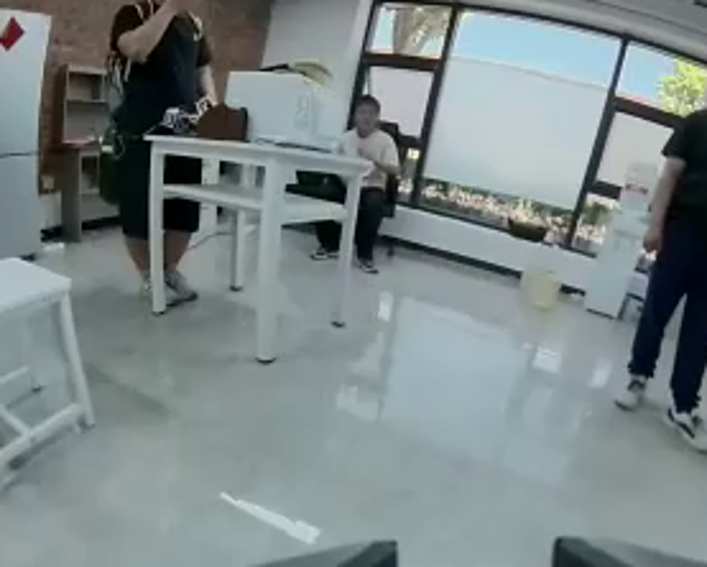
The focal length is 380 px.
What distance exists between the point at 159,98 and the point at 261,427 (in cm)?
138.0

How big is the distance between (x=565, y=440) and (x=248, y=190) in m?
1.677

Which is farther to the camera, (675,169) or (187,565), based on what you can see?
(675,169)

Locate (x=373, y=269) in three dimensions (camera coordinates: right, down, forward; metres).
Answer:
(0.147, -0.107, 2.914)

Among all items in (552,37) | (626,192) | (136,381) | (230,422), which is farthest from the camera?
(552,37)

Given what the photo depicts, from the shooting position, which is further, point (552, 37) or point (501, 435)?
point (552, 37)

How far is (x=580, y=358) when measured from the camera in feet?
6.049

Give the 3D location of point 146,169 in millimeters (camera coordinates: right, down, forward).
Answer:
(-912, -504, 1700)

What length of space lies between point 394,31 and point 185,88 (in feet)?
9.873

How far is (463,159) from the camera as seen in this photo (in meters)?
3.689

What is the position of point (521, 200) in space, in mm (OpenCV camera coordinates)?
(1573, -850, 3474)

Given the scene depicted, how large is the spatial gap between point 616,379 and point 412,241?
8.319 feet

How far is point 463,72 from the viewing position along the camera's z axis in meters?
3.536

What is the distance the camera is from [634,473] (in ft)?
3.142

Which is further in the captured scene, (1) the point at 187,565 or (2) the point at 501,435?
(2) the point at 501,435

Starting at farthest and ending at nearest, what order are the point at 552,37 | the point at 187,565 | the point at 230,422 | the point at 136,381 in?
the point at 552,37
the point at 136,381
the point at 230,422
the point at 187,565

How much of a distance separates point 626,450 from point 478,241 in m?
2.693

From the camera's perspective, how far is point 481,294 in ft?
8.921

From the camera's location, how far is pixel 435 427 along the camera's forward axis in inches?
46.94

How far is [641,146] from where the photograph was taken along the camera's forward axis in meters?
2.835

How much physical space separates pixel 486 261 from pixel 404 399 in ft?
8.346

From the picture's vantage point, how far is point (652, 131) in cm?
276.0

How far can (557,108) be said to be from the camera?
3.155 m
